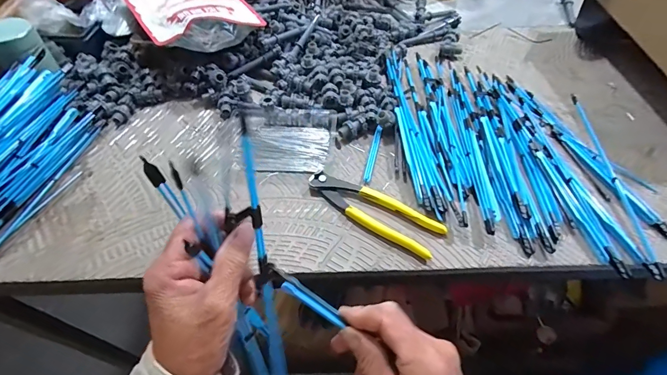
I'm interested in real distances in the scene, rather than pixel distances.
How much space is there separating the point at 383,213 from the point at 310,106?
7.57 inches

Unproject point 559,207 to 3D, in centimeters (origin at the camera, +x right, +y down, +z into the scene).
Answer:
(25.2, 2.2, 40.2)

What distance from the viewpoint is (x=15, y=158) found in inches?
16.50

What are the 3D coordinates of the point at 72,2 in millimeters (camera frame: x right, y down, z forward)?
(-424, -300, 585)

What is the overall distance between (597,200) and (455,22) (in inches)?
15.61

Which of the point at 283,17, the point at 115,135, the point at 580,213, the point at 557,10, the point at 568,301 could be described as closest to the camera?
the point at 580,213

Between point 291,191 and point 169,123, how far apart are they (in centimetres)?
22.9

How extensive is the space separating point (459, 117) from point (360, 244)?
238 millimetres

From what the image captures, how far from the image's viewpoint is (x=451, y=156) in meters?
0.452

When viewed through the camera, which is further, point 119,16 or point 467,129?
point 119,16

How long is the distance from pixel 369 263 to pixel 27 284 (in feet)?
1.206

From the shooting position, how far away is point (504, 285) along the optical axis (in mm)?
810

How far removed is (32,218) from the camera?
0.436 meters

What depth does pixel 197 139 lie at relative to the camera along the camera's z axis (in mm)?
507

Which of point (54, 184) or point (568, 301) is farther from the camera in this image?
point (568, 301)

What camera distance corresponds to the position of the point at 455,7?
70.6 cm

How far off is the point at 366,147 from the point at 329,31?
0.835ft

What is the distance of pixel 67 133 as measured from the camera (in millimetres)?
482

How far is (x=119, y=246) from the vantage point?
407mm

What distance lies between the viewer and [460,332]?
0.888 m

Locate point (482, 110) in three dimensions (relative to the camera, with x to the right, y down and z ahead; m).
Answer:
(0.207, -0.107, 0.502)

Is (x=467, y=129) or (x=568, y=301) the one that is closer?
(x=467, y=129)

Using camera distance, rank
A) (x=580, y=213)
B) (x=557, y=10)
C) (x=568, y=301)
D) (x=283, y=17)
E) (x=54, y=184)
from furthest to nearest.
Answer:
(x=568, y=301) > (x=557, y=10) > (x=283, y=17) > (x=54, y=184) > (x=580, y=213)
